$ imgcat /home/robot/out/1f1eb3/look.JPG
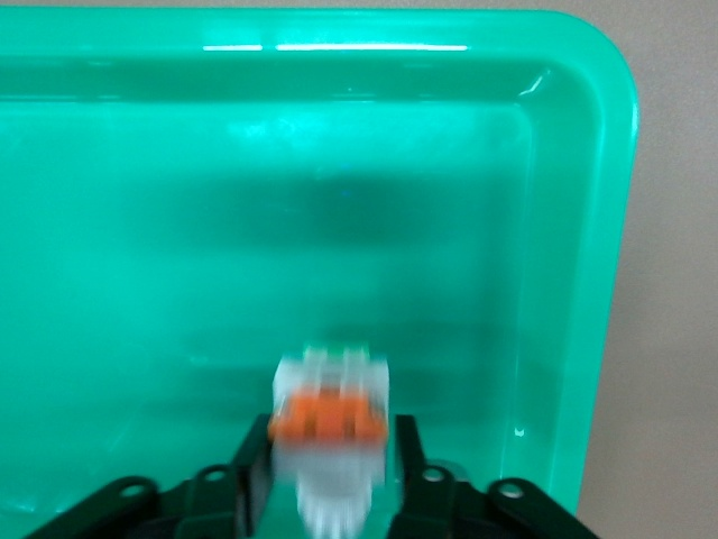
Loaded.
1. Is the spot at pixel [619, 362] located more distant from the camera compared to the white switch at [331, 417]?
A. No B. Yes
B
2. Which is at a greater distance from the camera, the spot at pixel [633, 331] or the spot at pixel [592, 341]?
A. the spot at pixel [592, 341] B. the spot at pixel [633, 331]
B
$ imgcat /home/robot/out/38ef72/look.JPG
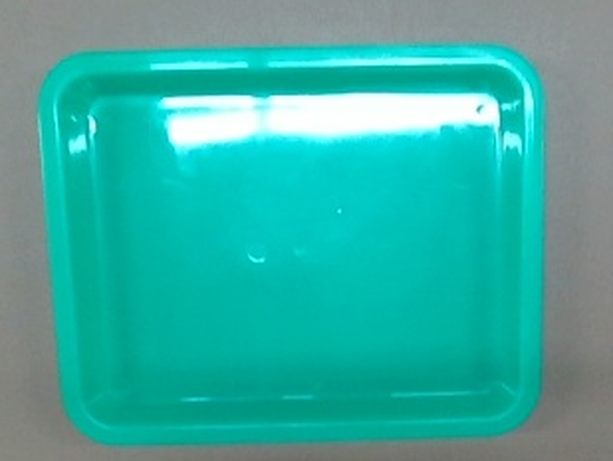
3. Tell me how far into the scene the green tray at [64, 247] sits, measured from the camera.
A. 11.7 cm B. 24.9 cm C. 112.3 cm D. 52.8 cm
D
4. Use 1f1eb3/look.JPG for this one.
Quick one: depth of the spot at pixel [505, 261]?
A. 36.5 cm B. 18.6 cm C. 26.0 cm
B
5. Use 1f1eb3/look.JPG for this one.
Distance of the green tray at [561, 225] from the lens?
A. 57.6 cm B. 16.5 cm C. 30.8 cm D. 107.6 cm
B
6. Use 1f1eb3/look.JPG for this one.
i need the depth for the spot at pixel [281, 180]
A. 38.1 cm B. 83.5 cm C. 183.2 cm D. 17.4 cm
D
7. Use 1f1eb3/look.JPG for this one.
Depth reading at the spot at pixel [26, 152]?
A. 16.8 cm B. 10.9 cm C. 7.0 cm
A
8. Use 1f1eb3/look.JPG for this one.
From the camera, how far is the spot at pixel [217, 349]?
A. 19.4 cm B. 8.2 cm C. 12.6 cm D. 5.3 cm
A
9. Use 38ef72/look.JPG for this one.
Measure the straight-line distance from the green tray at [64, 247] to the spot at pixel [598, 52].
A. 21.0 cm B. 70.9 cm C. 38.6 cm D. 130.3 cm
C
